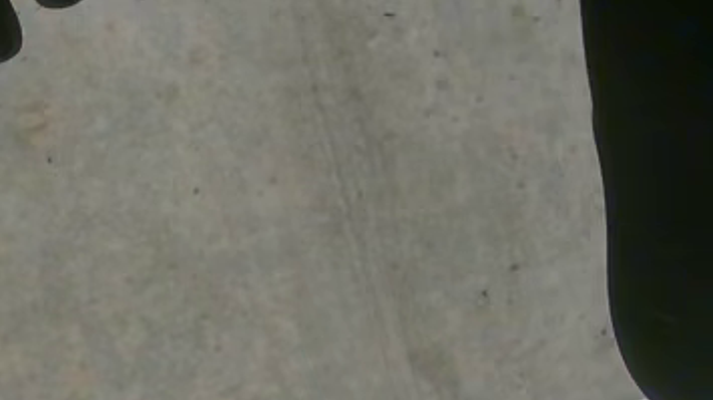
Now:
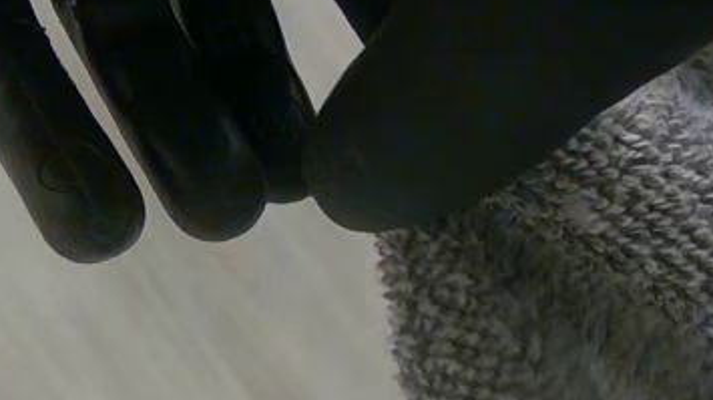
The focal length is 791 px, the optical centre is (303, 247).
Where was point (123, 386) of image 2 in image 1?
[312, 325]
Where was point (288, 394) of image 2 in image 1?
[442, 373]
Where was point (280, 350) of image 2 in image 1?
[446, 334]
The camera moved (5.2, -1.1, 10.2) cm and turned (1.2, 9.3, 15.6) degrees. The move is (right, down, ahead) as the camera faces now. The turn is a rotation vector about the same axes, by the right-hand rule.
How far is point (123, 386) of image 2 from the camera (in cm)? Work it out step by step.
Same point in image 1: (312, 325)
Lens distortion: small
Corrected for the turn = (312, 325) rotated by (-1.2, -9.3, -15.6) degrees = (207, 355)
Parallax in x = 207 - 123 = 84 px
Pixels from centre = 207 - 303 = -96 px
Depth = (focal length * move right - pixels from centre * move ahead) / parallax = (791 * 5.2 - (-96) * 10.2) / 84 = (4113.2 - (-979.2)) / 84 = 5092.4 / 84 = 60.6 cm
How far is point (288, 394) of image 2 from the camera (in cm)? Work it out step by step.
Same point in image 1: (442, 373)
Lens distortion: small
Corrected for the turn = (442, 373) rotated by (-1.2, -9.3, -15.6) degrees = (344, 363)
Parallax in x = 344 - 288 = 56 px
Pixels from centre = 344 - 303 = 41 px
Depth = (focal length * move right - pixels from centre * move ahead) / parallax = (791 * 5.2 - 41 * 10.2) / 56 = (4113.2 - 418.2) / 56 = 3695 / 56 = 66.0 cm
